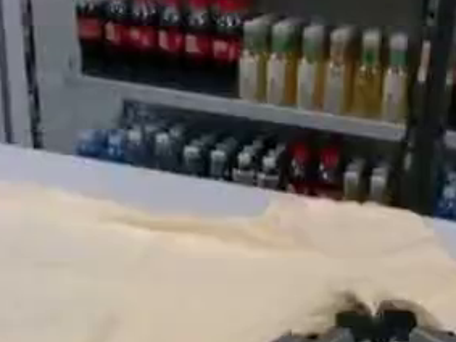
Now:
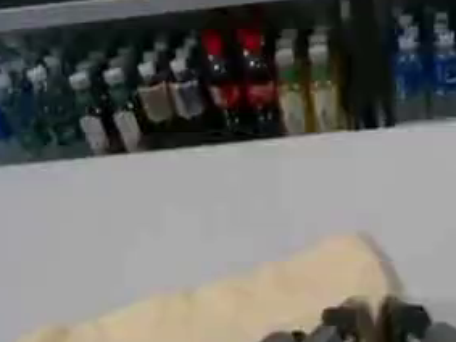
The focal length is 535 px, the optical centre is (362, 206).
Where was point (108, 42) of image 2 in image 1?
[218, 132]
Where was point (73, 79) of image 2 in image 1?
[186, 150]
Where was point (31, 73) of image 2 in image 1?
[158, 136]
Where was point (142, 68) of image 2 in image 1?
[241, 156]
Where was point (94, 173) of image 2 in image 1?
[253, 196]
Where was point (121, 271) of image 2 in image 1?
[272, 241]
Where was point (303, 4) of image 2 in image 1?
[377, 143]
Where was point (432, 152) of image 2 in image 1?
[450, 235]
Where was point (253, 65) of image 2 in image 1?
[325, 177]
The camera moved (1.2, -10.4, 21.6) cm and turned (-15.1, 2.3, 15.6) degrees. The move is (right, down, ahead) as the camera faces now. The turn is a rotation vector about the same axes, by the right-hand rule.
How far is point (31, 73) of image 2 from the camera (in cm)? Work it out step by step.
Same point in image 1: (158, 136)
Lens distortion: too large to triangulate
Estimated depth ~ 108.6 cm
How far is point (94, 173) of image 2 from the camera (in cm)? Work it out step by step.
Same point in image 1: (253, 196)
Lens distortion: small
Corrected for the turn = (253, 196) rotated by (15.1, -2.3, -15.6) degrees = (208, 87)
Parallax in x = 208 - 94 = 114 px
Pixels from centre = 208 - 362 = -154 px
Depth = (focal length * move right - pixels from centre * move ahead) / parallax = (535 * 1.2 - (-154) * 21.6) / 114 = (642 - (-3326.4)) / 114 = 3968.4 / 114 = 34.8 cm
